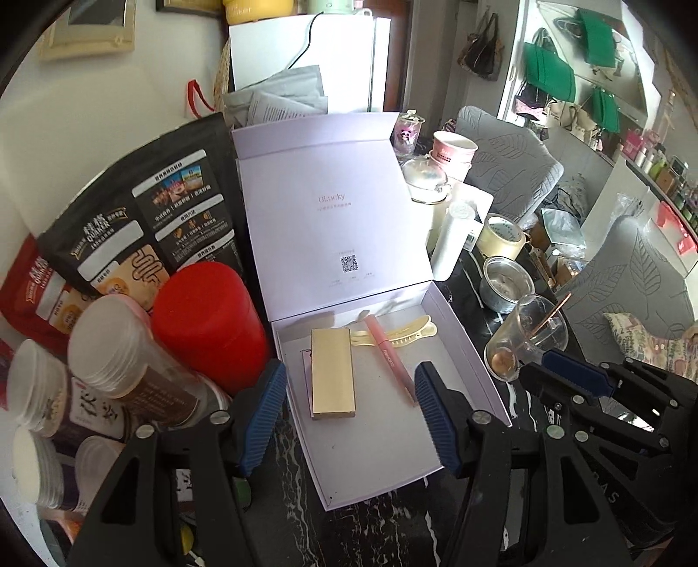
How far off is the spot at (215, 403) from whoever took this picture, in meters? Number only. 0.200
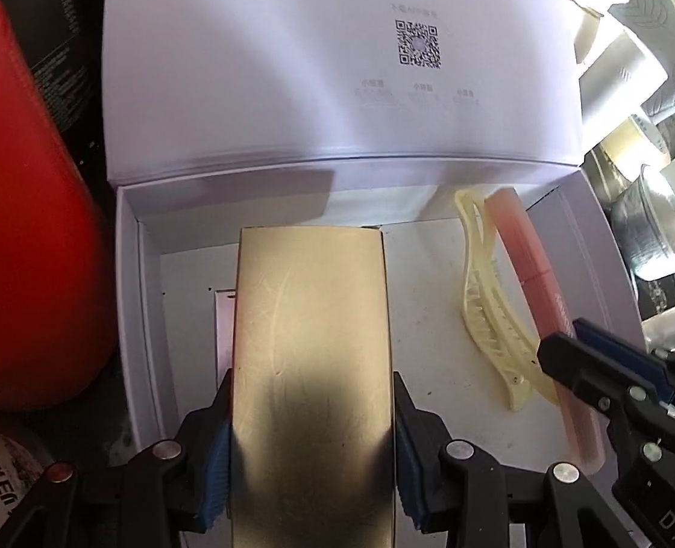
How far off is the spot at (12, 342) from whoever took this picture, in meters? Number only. 0.065
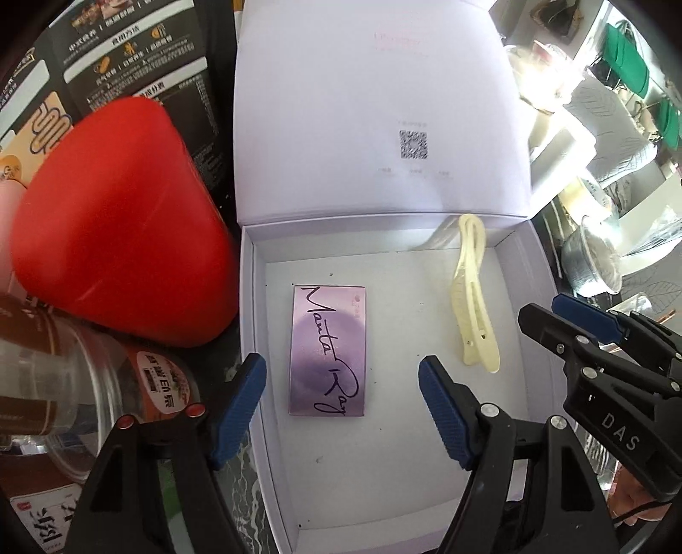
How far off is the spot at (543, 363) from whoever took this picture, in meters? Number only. 0.163
